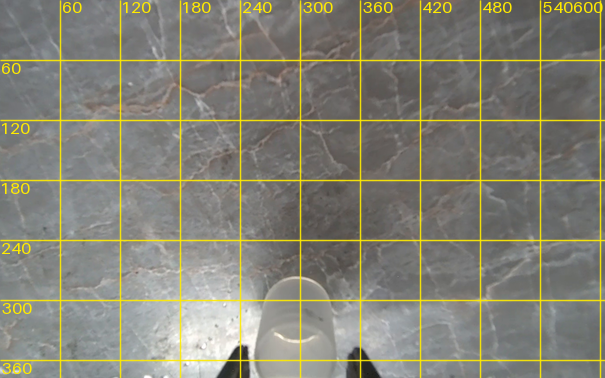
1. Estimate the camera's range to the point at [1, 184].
It's roughly 10.0 cm from the lens.
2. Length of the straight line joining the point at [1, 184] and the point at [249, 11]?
About 10.3 cm.
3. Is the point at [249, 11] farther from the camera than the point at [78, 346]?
Nope
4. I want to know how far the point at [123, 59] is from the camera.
That's 9.1 cm.
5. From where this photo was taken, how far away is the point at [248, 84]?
Looks like 9.2 cm.
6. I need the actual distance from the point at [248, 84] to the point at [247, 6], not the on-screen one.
Around 2.1 cm.
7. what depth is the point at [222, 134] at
I'd say 9.5 cm.
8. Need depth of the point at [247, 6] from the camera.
8.8 cm from the camera.
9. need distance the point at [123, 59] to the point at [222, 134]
Roughly 3.7 cm in a straight line.
